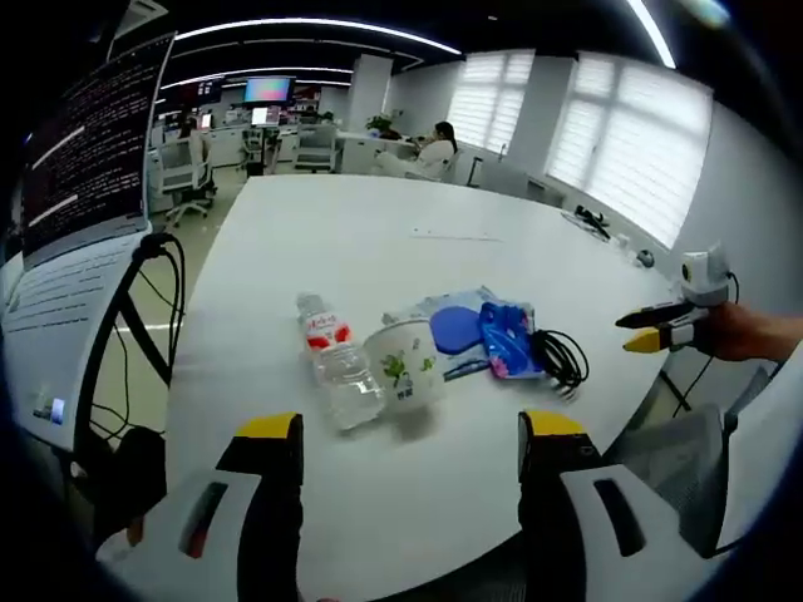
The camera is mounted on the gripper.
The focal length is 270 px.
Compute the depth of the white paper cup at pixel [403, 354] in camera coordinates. 24.2cm.
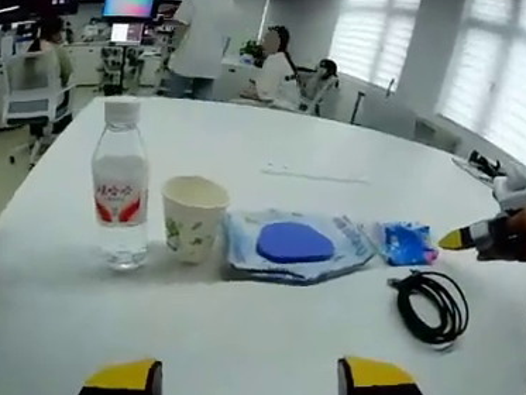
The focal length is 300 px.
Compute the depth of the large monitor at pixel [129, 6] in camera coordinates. 228.1cm.
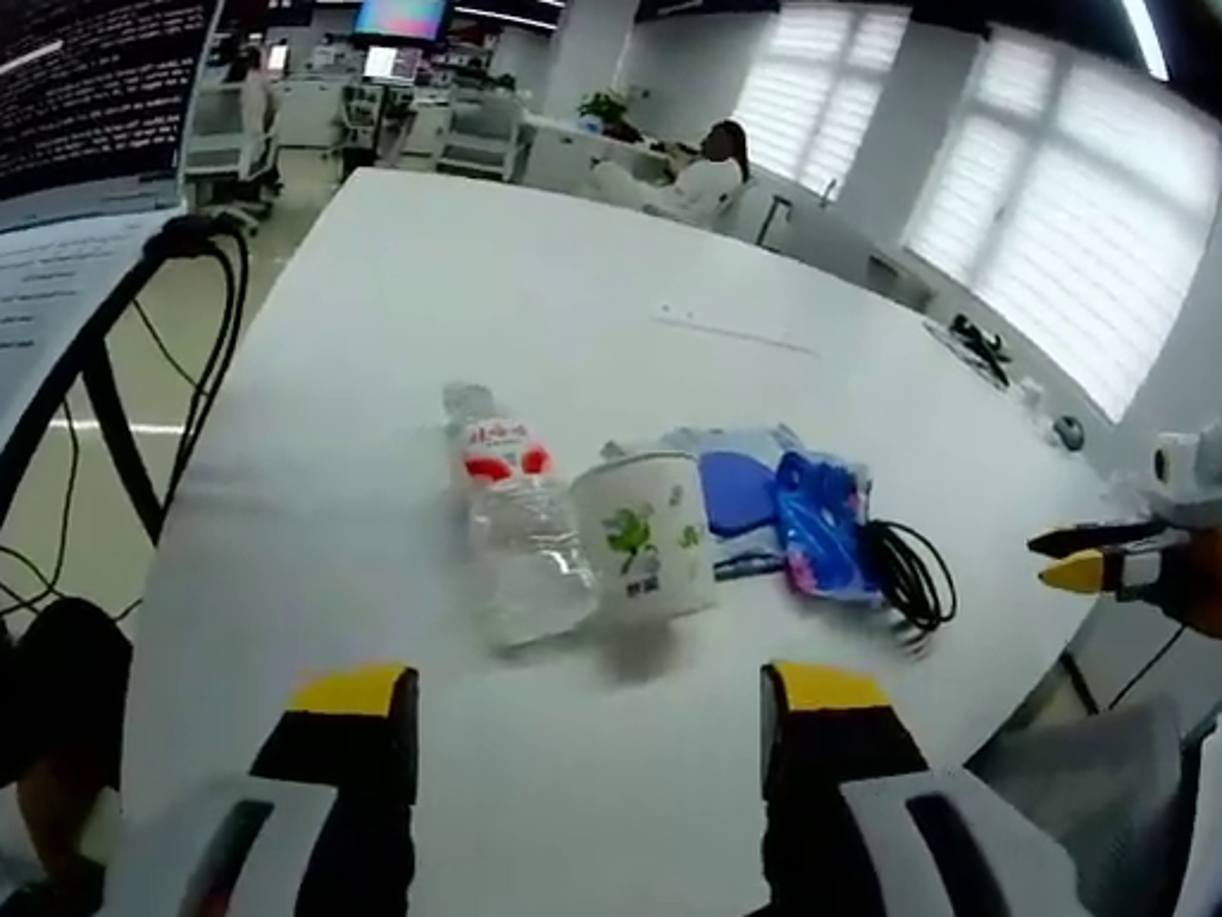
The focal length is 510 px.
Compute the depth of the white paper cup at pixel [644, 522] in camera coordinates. 24.5cm.
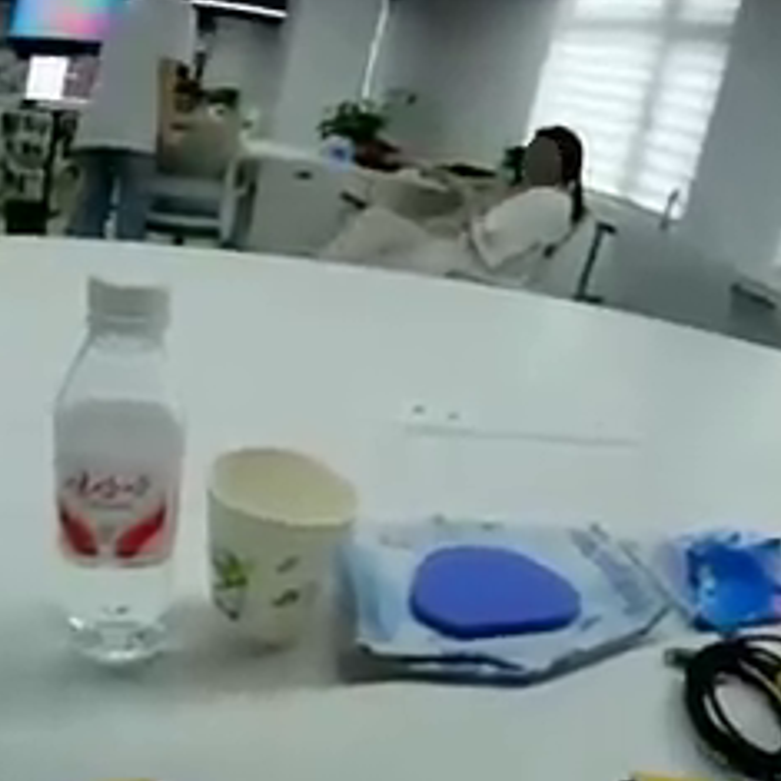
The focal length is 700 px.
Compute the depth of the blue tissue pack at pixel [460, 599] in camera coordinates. 39.5cm.
